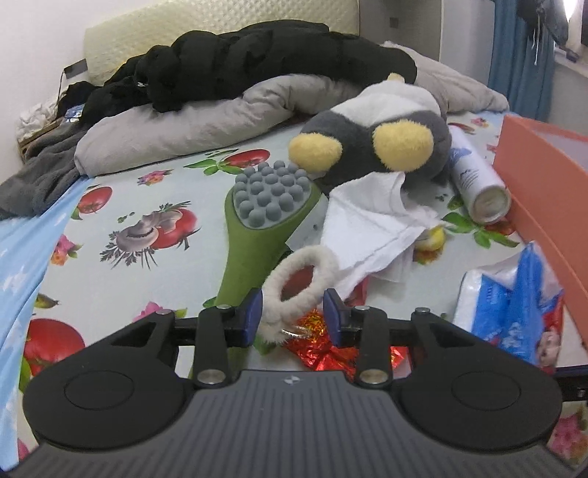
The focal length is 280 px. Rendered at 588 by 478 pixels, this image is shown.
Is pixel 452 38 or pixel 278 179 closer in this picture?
pixel 278 179

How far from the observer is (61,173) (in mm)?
400

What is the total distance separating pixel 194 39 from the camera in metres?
0.438

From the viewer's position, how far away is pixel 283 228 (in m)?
0.238

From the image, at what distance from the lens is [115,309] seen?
207 millimetres

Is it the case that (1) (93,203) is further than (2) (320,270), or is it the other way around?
(1) (93,203)

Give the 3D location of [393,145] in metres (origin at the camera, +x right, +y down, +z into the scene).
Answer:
(0.090, -0.077, 0.226)

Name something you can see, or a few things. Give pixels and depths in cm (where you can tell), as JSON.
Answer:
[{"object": "grey plush penguin", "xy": [386, 147], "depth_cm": 23.1}, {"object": "white cloth", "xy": [371, 217], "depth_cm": 23.8}, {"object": "fluffy white ring", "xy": [312, 263]}, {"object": "green massage brush", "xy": [253, 250], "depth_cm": 22.3}, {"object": "grey pillow", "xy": [183, 125], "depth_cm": 43.6}]

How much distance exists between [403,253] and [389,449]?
0.194 metres

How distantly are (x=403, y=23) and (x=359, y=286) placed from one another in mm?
2250

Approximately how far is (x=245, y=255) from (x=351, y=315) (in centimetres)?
13.1

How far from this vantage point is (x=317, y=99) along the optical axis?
0.462 metres

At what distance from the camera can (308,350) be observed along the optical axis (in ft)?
0.553

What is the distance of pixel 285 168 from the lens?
27.9 centimetres

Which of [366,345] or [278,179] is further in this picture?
[278,179]

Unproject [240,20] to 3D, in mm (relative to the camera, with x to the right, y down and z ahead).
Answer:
(-325, -1292, 1297)

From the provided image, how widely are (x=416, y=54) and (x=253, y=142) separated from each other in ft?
3.347

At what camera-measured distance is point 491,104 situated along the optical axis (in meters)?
0.631
